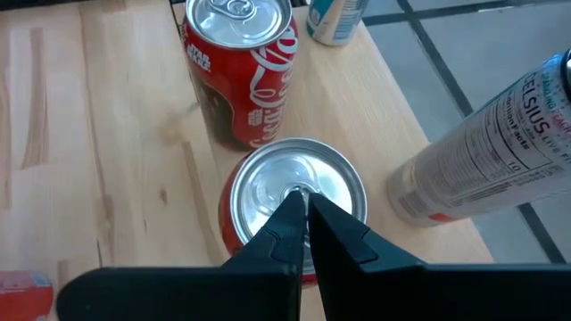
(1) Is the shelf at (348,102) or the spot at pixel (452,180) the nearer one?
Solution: The spot at pixel (452,180) is closest.
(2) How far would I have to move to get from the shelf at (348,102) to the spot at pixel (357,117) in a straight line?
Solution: Around 0.7 in.
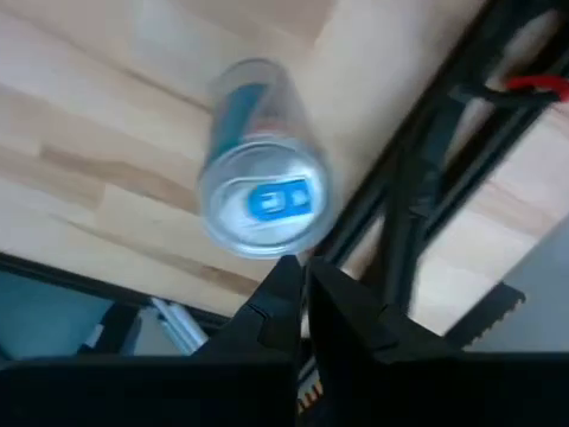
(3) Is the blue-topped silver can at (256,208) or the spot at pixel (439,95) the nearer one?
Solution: The blue-topped silver can at (256,208) is closest.
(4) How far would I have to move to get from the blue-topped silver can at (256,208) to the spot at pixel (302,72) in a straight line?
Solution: Around 5.6 in.
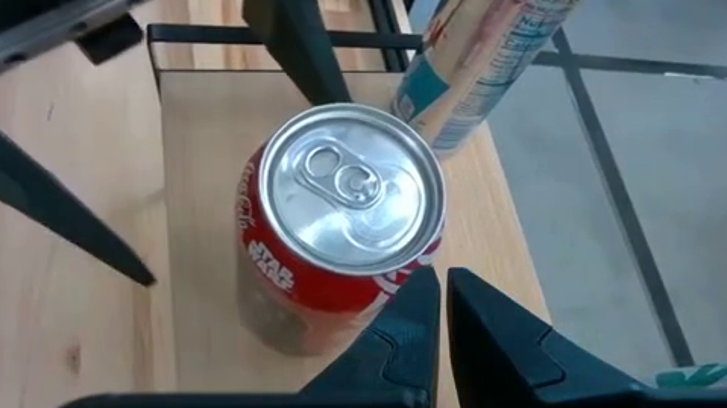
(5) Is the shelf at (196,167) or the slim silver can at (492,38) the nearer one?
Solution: The slim silver can is closest.
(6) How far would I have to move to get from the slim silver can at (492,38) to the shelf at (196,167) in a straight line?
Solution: Around 6.4 in.
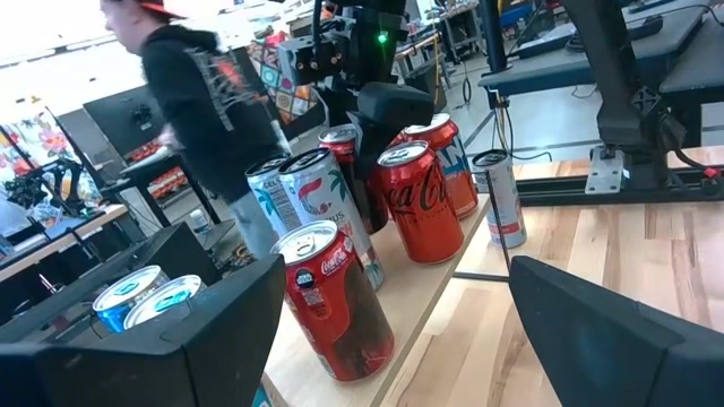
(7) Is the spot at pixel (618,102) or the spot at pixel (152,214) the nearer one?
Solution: The spot at pixel (618,102) is closest.
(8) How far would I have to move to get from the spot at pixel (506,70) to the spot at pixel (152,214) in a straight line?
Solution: Around 121.8 in.
